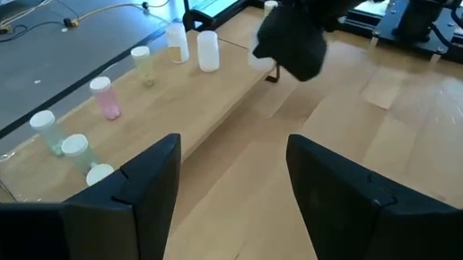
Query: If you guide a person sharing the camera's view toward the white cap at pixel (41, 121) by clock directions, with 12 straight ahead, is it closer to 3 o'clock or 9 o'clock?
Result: 9 o'clock
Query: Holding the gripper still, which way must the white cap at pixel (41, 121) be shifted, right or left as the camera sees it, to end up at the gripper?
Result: right
